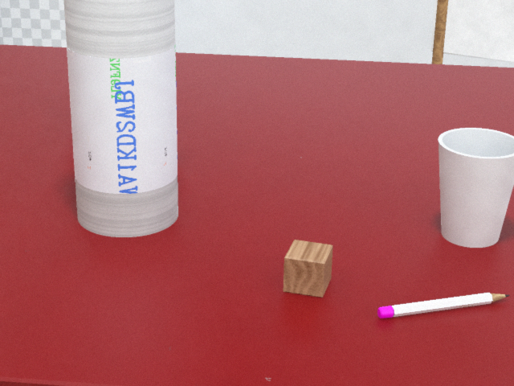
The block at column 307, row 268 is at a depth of 736 mm.
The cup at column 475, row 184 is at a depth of 793 mm.
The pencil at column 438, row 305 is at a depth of 726 mm.
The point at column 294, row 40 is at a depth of 3875 mm.
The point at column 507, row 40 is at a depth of 2480 mm.
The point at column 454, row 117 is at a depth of 1116 mm.
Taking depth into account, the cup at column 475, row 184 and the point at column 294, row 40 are 3138 mm apart.
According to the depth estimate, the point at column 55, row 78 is 1222 mm from the camera.
